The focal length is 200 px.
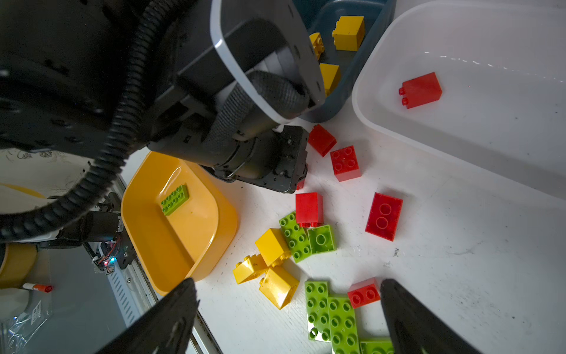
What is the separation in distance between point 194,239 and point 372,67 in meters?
0.396

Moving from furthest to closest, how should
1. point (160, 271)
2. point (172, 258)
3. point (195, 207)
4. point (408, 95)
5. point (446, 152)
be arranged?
point (195, 207), point (172, 258), point (160, 271), point (408, 95), point (446, 152)

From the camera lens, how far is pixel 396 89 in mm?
292

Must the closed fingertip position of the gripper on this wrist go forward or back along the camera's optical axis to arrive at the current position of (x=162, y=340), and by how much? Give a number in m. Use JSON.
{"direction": "back", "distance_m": 0.020}

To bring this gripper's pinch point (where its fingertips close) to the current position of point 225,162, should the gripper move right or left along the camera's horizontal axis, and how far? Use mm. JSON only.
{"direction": "left", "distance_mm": 48}

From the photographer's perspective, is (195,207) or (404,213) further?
(195,207)

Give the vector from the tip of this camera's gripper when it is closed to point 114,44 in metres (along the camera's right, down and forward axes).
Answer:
(-0.083, -0.110, 0.001)

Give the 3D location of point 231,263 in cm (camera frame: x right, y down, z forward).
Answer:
(-8.8, 13.9, 33.7)

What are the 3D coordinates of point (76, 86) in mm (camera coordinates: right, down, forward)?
(-88, -35, 84)

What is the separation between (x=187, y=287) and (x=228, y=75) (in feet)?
0.313

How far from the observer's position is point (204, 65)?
0.303ft

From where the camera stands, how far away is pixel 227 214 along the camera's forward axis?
0.315 meters

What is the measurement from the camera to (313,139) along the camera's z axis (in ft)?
1.040

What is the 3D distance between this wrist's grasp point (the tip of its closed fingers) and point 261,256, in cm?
21.1

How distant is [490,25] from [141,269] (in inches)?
26.95

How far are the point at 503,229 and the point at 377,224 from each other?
4.92 inches

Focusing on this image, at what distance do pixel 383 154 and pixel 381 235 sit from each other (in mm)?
105

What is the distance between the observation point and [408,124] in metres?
0.274

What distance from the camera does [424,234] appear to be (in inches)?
9.40

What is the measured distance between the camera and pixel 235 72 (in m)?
0.091

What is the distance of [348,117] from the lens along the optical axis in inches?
12.31

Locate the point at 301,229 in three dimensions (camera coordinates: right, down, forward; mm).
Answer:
(27, 72, 290)

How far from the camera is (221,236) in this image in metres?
0.300

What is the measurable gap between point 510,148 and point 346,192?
183 millimetres

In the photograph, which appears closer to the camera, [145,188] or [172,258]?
[172,258]

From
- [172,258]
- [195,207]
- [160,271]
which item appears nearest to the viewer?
[160,271]

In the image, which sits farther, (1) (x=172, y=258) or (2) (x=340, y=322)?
(1) (x=172, y=258)
